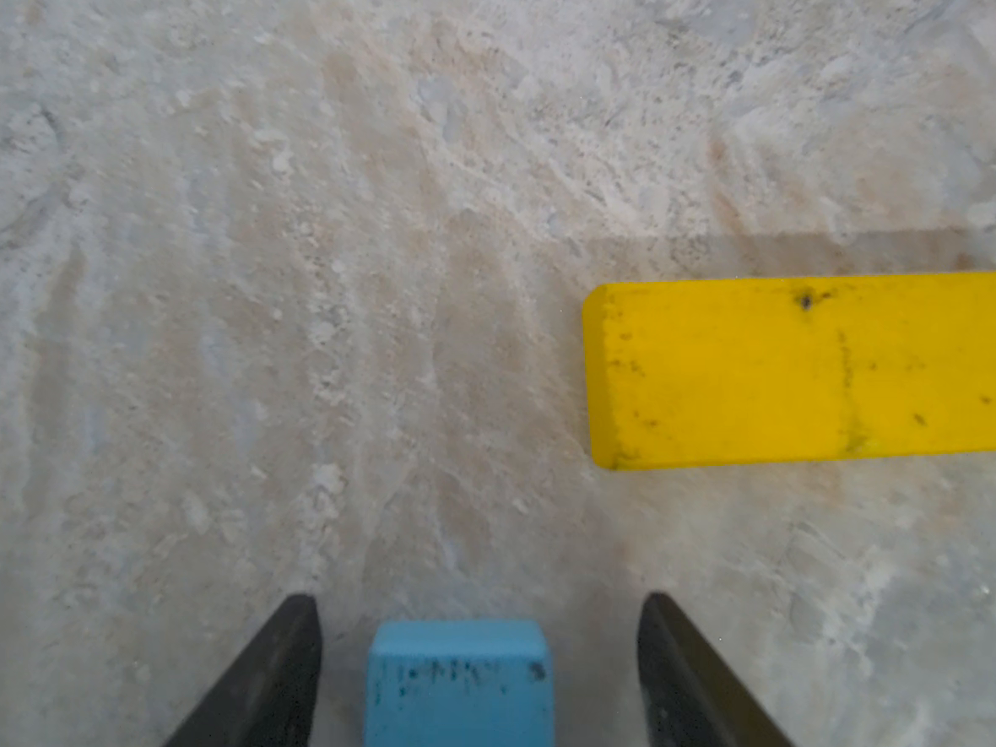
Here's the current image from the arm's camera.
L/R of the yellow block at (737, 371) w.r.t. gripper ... Right
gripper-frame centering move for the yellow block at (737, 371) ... Right: 0.043 meters, up: 0.033 meters
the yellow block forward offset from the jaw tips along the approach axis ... 0.018 meters
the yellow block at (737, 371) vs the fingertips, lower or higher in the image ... Higher
